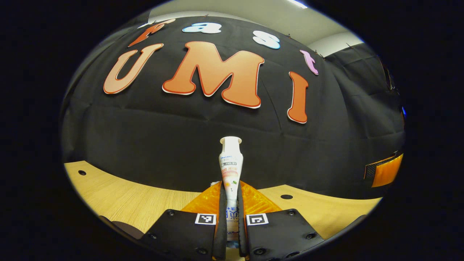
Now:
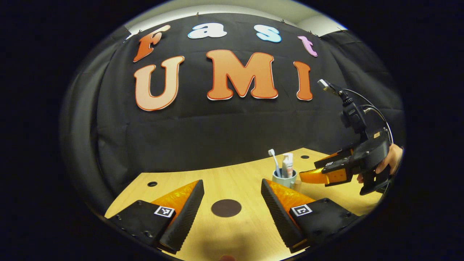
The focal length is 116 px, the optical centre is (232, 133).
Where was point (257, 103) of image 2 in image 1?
[228, 110]
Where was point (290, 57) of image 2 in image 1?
[286, 66]
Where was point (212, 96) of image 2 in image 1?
[168, 87]
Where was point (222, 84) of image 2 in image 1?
[185, 75]
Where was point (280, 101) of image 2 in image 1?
[263, 115]
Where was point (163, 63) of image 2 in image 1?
[143, 49]
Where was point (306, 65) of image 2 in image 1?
[304, 79]
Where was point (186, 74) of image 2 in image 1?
[157, 61]
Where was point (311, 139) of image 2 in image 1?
[297, 176]
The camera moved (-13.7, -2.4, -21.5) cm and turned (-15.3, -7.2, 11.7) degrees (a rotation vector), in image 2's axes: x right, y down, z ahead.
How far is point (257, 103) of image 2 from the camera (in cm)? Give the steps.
Match in image 1: (228, 110)
Lens distortion: too large to triangulate
Estimated depth ≈ 60.4 cm
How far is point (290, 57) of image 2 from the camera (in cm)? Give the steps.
Match in image 1: (286, 66)
Lens distortion: too large to triangulate
Estimated depth ≈ 55.5 cm
